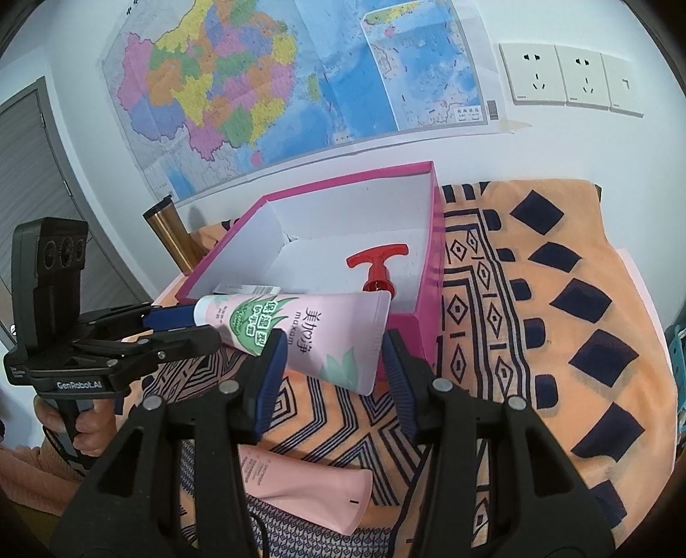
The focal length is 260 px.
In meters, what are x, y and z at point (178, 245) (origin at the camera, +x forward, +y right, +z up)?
(0.553, -0.369, 0.058)

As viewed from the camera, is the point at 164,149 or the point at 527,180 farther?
the point at 164,149

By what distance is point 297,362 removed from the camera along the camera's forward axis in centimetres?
13.3

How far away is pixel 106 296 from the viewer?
1051mm

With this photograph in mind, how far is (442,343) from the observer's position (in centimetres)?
23.5

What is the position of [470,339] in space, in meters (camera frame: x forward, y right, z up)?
(0.223, 0.133, -0.067)

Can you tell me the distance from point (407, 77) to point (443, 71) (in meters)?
0.05

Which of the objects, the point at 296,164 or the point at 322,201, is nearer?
the point at 322,201

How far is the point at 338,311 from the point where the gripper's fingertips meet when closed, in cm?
1.6

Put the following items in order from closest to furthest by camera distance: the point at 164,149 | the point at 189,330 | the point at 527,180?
the point at 189,330 < the point at 527,180 < the point at 164,149

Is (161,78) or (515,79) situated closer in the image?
(515,79)

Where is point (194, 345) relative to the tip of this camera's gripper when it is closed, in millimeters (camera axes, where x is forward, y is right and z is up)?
(7, -83, -8)

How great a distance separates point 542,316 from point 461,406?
220 mm

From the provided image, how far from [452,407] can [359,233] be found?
0.37 m

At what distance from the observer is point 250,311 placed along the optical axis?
15.2cm

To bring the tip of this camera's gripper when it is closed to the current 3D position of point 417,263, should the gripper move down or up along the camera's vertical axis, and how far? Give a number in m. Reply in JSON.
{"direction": "up", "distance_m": 0.044}

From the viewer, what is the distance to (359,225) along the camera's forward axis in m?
0.41

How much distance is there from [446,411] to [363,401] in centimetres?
17.3

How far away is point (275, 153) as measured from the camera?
44.0 centimetres

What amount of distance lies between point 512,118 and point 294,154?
13.97 inches

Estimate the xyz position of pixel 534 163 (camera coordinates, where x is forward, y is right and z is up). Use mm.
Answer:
(268, 284, 149)

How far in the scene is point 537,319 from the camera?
0.20 meters

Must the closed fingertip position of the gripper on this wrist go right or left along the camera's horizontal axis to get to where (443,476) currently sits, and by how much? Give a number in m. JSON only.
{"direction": "right", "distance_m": 0.024}

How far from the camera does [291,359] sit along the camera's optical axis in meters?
0.13

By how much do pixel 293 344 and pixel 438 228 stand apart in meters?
0.19

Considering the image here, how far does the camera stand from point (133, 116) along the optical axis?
0.50 meters

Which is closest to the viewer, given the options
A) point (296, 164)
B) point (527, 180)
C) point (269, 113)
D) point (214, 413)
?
point (214, 413)
